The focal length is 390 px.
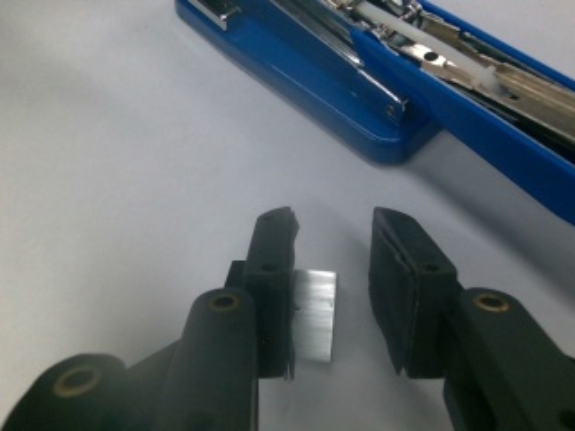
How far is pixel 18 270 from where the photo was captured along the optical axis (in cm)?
13.2

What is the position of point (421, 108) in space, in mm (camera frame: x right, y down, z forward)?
(42, -33, 121)

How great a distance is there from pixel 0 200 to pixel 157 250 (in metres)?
0.068

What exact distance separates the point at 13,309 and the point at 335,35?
0.444 feet

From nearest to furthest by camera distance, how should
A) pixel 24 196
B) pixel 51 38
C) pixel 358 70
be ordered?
pixel 358 70, pixel 24 196, pixel 51 38

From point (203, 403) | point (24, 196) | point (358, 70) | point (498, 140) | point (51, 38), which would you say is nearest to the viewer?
point (203, 403)

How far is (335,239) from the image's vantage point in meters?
0.122

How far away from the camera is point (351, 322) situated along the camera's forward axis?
110 millimetres

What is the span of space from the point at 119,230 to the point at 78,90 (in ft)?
0.238

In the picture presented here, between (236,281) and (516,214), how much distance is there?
0.294 feet

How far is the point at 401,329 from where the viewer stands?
7.3cm

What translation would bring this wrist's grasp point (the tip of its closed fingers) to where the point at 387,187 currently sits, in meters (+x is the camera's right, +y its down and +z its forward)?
(0.021, -0.015, 0.015)

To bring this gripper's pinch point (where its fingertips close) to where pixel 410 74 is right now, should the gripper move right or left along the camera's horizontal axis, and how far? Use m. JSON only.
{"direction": "right", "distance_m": 0.022}

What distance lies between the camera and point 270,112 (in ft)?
0.481

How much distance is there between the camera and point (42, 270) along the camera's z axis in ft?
0.428

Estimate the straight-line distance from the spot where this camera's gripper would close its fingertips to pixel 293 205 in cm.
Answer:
2.1

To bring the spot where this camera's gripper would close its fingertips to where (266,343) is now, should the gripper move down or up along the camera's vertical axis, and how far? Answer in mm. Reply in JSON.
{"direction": "down", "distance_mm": 18}

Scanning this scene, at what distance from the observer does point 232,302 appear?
70 millimetres

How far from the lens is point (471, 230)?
0.117 metres

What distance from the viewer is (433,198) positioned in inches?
4.86

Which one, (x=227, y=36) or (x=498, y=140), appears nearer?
(x=498, y=140)

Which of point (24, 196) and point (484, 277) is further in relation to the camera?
point (24, 196)

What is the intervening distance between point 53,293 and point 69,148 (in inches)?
2.28

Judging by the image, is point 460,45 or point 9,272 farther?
point 9,272

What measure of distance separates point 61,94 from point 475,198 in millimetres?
166

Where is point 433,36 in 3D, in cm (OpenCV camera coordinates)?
(4.2, -5.1, 11.0)

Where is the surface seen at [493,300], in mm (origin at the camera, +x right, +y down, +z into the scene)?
(34, 14, 63)
